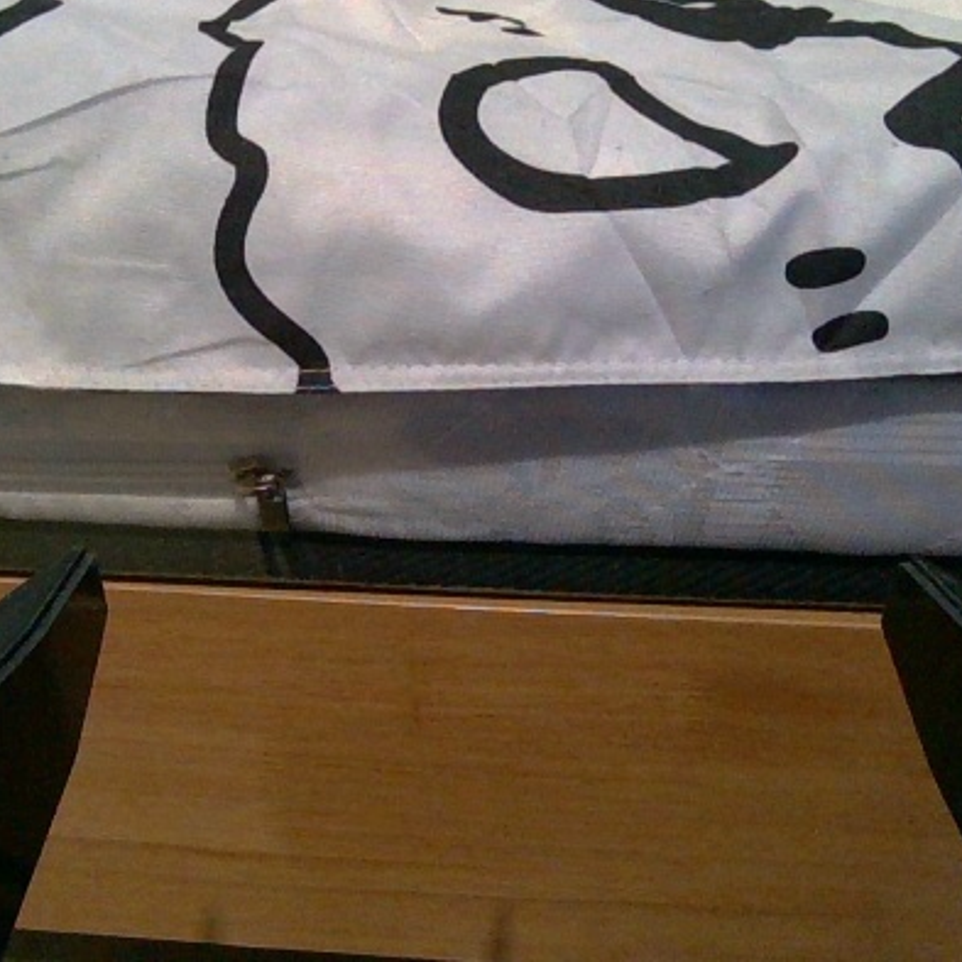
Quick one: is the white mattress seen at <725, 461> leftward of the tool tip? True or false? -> false
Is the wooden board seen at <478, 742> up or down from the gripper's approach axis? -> To aim directly at the wooden board seen at <478, 742>, the end effector must shift, in its own frame, down.
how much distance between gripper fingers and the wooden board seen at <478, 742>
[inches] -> The straight-line distance between the gripper tips and the wooden board seen at <478, 742> is 6.9 in.
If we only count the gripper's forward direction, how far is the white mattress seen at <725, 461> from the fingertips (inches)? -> In the pointing direction, the distance still to close between the jaws and the white mattress seen at <725, 461> is 4.1 in.
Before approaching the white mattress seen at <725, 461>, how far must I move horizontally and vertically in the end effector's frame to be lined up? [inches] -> To center the white mattress seen at <725, 461> on the tool axis, the gripper moves 2.5 in right and 2.2 in down.
